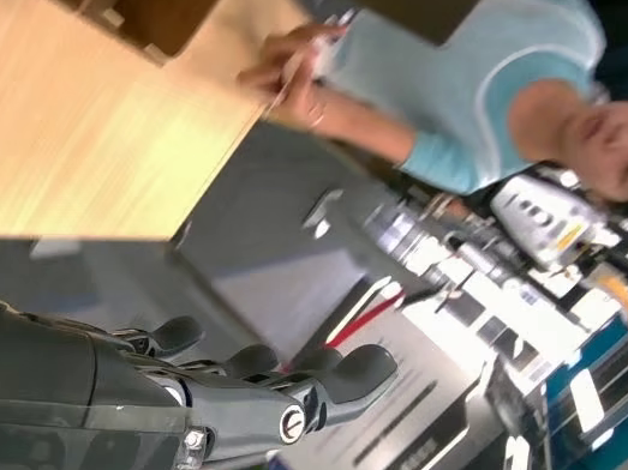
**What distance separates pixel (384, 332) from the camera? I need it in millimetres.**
It's about 8127 mm away.

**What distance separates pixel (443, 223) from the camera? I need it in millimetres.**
It's about 2362 mm away.

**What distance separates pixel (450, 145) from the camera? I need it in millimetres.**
It's about 899 mm away.

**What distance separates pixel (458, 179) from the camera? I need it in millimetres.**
It's about 922 mm away.

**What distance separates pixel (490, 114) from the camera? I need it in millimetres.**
It's about 878 mm away.

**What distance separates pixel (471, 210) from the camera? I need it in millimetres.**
It's about 2264 mm away.

